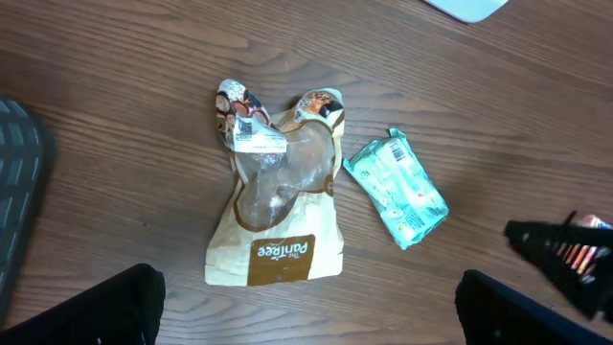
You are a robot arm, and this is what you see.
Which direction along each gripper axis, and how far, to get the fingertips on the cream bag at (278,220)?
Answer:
left: 30 millimeters, down: 110 millimeters and forward: 191 millimeters
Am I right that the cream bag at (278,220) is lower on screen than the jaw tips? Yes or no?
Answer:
no
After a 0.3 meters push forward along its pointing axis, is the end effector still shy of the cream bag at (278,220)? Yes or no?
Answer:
no
